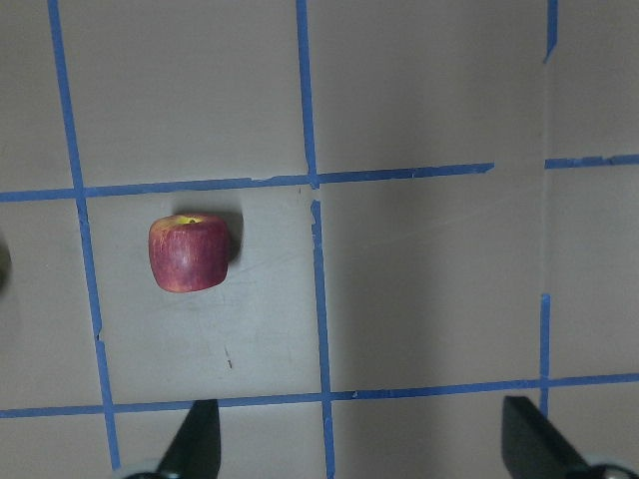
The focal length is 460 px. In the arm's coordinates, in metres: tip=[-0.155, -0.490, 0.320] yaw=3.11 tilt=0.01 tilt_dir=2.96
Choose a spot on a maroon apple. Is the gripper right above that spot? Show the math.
Maroon apple: at (190, 244)
Going straight down, the gripper lands at: (332, 260)
Gap right in the picture ≈ -0.129 m
Gap up in the picture ≈ 0.027 m
Picture right, in the arm's axes = (cos(yaw), sin(yaw)) = (cos(3.11), sin(3.11)) = (-1.000, 0.032)
Picture up, in the arm's axes = (-sin(yaw), cos(yaw)) = (-0.032, -1.000)
Move = gap right × picture right + gap up × picture up = -0.129 × (-1.000, 0.032) + 0.027 × (-0.032, -1.000) = (0.128, -0.031) m
Goal = tip + move = (-0.155, -0.490) + (0.128, -0.031) = (-0.027, -0.521) m
Length of the move = √(0.128² + (-0.031)²) = 0.132 m
Lined up (within 0.02 m)? 0.132 ≥ 0.02, so no
